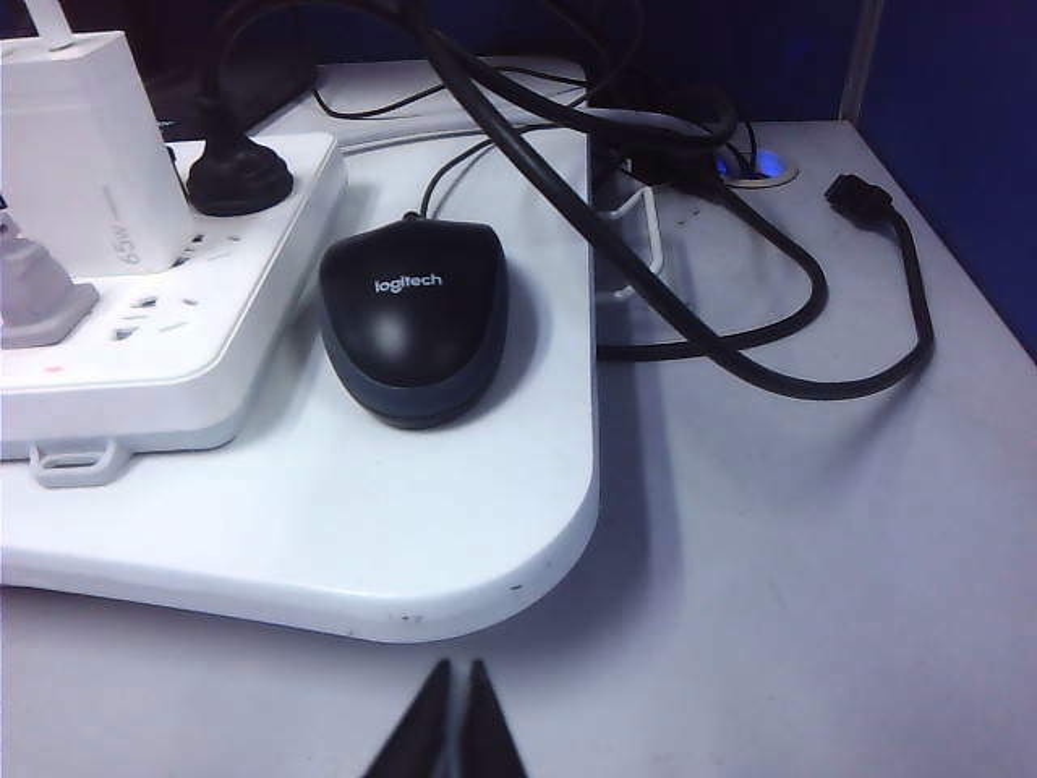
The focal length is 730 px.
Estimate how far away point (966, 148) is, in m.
0.39
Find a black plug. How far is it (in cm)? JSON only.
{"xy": [240, 174], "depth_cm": 26.9}
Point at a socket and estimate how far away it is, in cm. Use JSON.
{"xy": [243, 350], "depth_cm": 21.6}
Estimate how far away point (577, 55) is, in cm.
54.0
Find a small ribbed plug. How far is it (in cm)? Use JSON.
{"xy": [36, 292], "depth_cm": 20.8}
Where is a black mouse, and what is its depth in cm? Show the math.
Location: (412, 316)
Endpoints: (324, 328), (508, 315)
Span in pixels = sqrt((508 - 324)**2 + (328 - 315)**2) = 184 px
True span ~ 5.6 cm
Distance = focal length * true span / span in pixels = 730 * 5.6 / 184 = 22.2 cm
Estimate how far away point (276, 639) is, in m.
0.23
